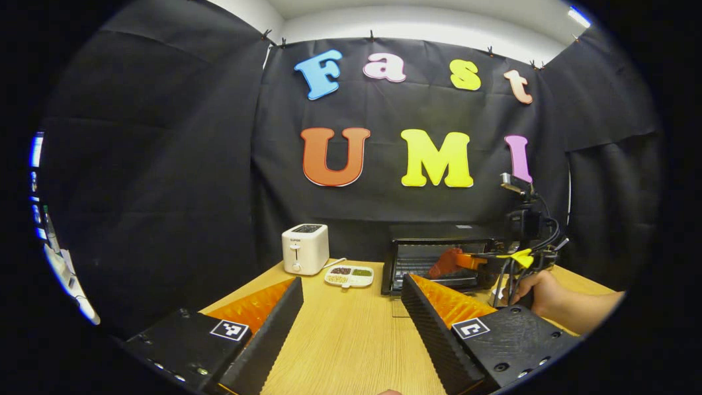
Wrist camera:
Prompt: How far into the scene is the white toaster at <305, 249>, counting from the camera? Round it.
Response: Its depth is about 24 in.

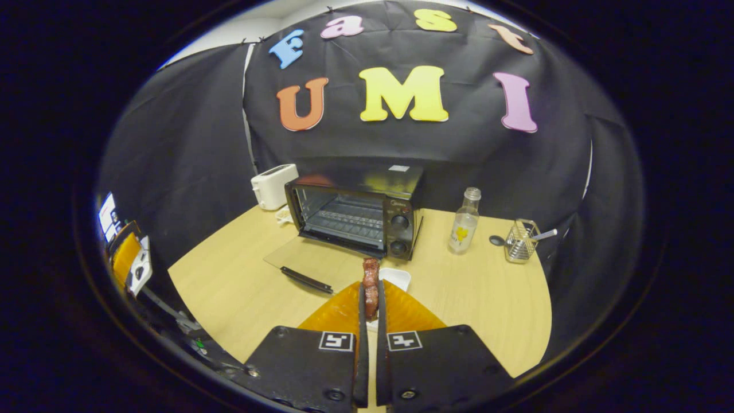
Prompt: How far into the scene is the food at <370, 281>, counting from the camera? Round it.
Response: Its depth is about 5 in.

